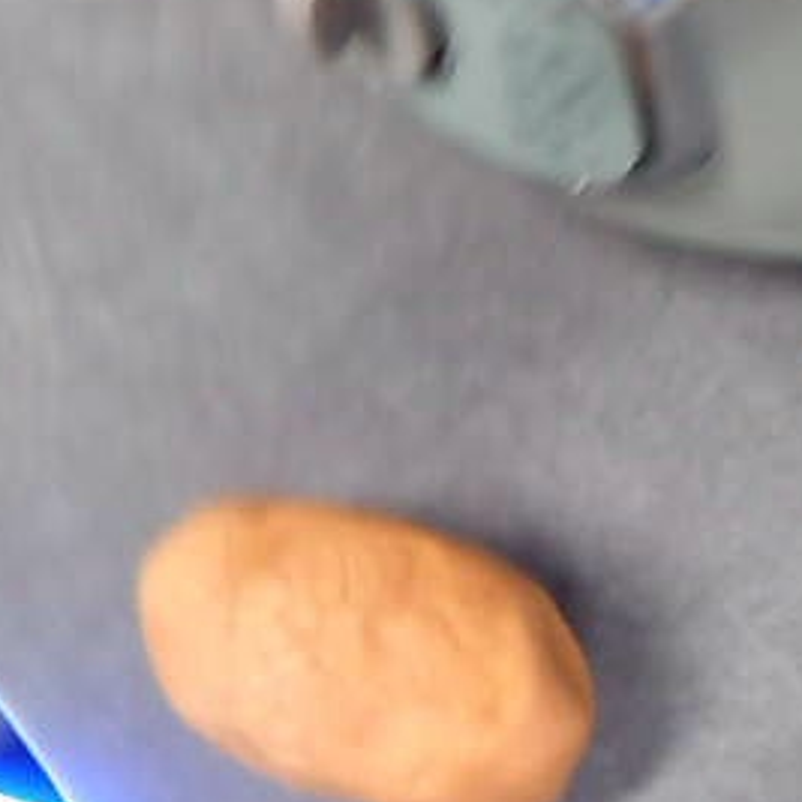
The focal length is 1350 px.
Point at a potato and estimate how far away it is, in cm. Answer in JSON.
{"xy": [355, 653], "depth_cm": 24.0}
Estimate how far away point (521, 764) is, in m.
0.24
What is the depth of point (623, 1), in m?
0.20
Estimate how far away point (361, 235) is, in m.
0.32
